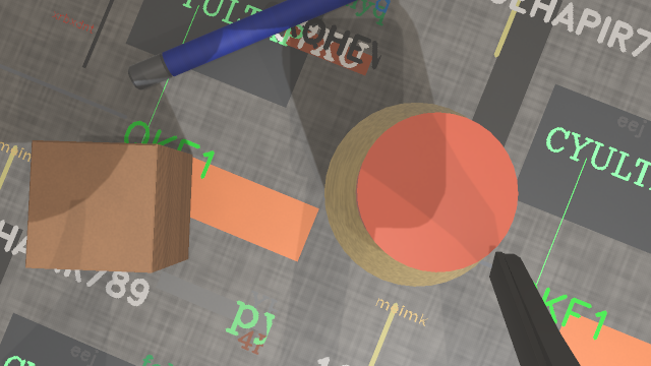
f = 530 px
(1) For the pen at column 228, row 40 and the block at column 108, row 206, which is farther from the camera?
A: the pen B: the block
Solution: A
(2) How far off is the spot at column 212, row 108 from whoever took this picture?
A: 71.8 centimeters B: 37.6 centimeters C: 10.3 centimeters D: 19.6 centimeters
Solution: D
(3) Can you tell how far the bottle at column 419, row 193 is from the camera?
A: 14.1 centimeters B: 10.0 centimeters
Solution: B
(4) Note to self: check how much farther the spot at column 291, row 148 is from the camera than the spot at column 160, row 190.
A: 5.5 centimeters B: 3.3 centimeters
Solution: B
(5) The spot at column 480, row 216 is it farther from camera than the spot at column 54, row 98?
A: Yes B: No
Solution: B
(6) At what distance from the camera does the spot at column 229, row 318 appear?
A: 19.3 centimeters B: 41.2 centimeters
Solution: A
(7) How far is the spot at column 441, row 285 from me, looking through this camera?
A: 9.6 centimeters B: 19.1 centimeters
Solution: B
